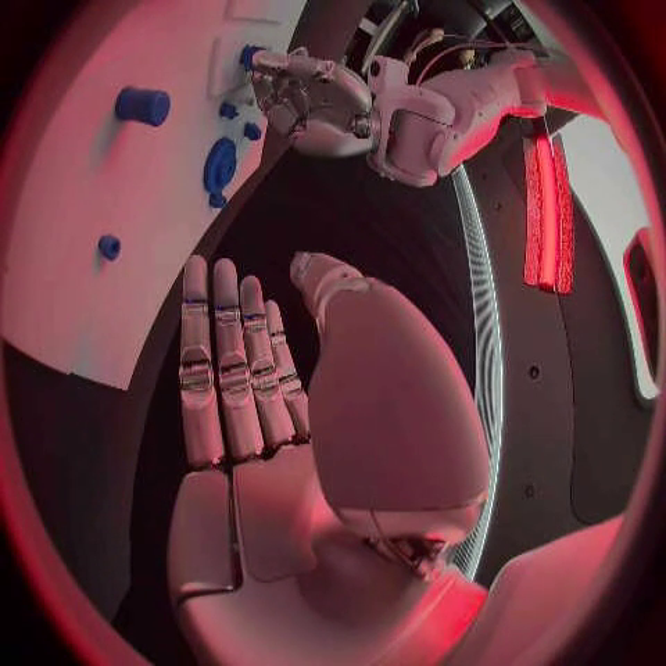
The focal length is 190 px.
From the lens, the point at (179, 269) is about twenty-one centimetres away.
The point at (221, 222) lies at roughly twenty-nine centimetres from the camera.
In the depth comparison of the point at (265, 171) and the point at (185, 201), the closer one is the point at (185, 201).
